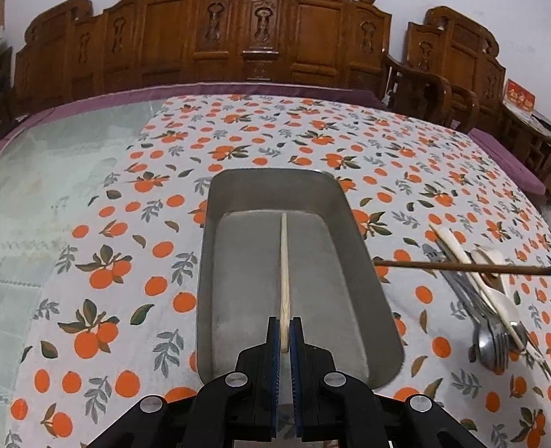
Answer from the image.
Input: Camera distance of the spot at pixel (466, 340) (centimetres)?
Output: 19.6 centimetres or so.
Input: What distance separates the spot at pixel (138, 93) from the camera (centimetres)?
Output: Its depth is about 100.8 centimetres.
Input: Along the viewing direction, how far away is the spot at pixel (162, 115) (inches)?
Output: 19.7 inches.
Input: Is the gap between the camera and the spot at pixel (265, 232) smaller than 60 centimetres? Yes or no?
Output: Yes
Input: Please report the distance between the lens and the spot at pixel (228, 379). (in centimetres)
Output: 7.5 centimetres, roughly.
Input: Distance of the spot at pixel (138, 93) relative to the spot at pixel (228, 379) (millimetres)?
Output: ~1276 millimetres
